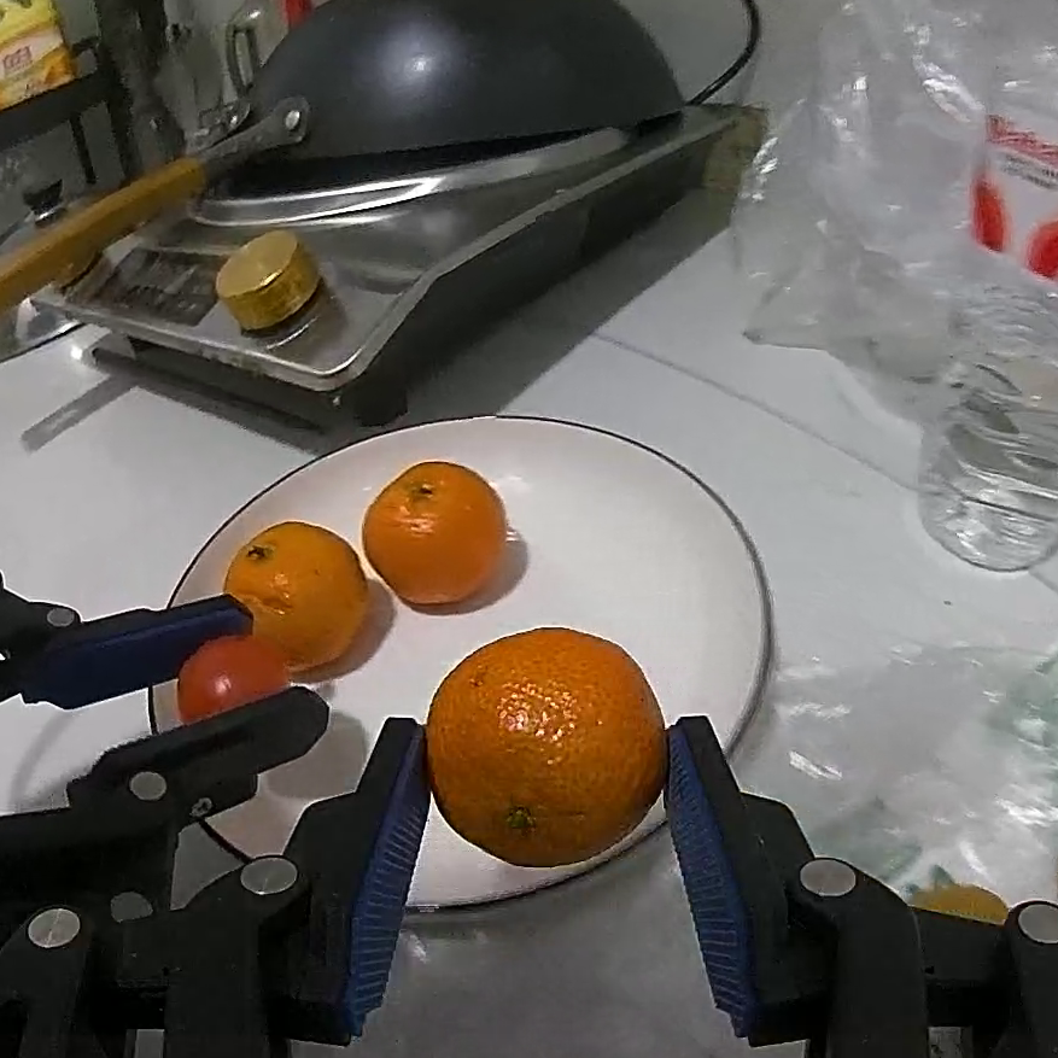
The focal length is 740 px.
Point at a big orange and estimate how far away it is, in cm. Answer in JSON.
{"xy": [544, 729], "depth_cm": 10.4}
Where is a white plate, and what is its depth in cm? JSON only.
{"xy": [625, 549], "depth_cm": 23.5}
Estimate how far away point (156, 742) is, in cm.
12.6
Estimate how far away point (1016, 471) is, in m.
0.208
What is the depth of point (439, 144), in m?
0.345
